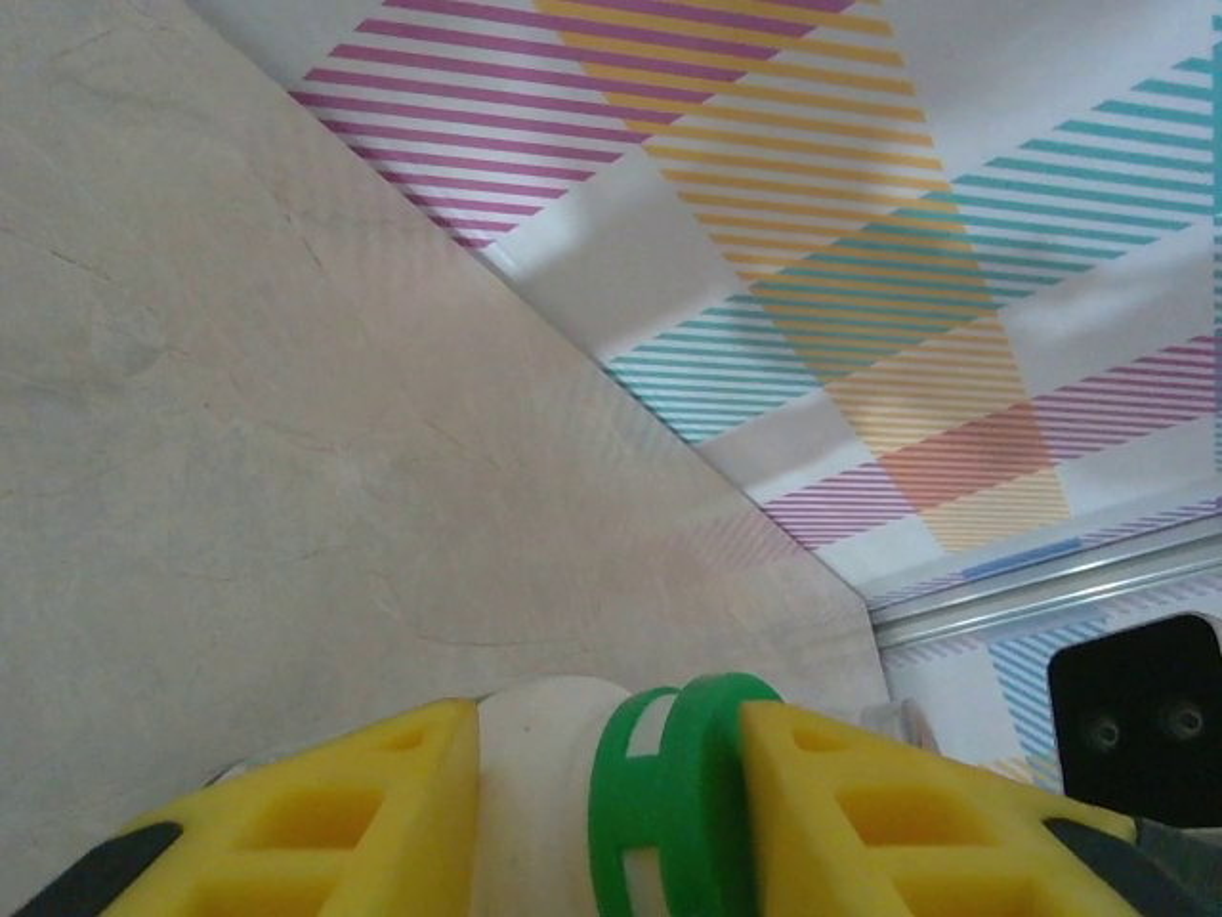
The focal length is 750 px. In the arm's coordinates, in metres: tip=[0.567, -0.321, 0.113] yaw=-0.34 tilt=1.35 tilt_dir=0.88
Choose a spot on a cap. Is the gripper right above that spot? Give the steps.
Cap: pixel (694, 774)
Going straight down, the gripper lands at: (606, 744)
Offset right in the picture ≈ -0.001 m
Offset up in the picture ≈ -0.007 m
Picture right, in the arm's axes = (cos(yaw), sin(yaw)) = (cos(-0.34), sin(-0.34)) = (0.943, -0.333)
Picture up, in the arm's axes = (-sin(yaw), cos(yaw)) = (0.333, 0.943)
Move = offset right · picture right + offset up · picture up = -0.001 · (0.943, -0.333) + (-0.007) · (0.333, 0.943) = (-0.003, -0.006) m
Goal = tip + move = (0.567, -0.321) + (-0.003, -0.006) = (0.564, -0.327) m
Distance to move = √((-0.003)² + (-0.006)²) = 0.007 m
Lined up (within 0.02 m)? 0.007 < 0.02, so yes
